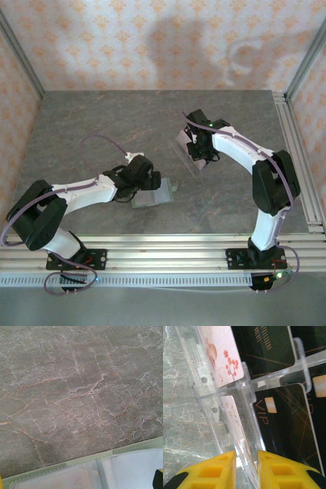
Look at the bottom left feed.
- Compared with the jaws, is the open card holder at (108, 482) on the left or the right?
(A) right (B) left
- A
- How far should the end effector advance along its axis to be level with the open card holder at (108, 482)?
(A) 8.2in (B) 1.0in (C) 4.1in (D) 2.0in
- B
